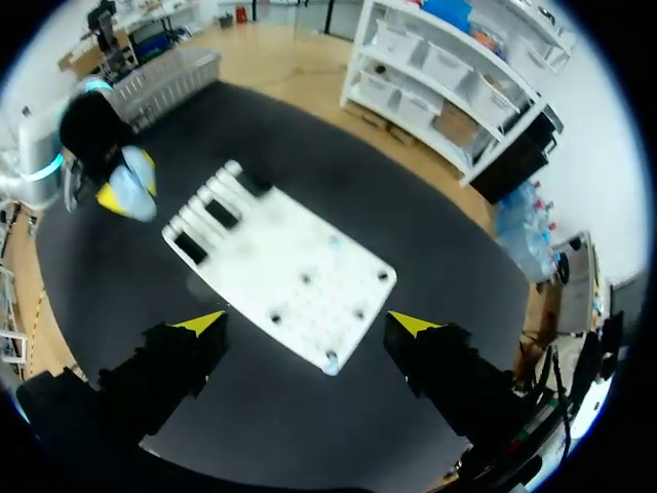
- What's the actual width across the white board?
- Approximately 159 mm.
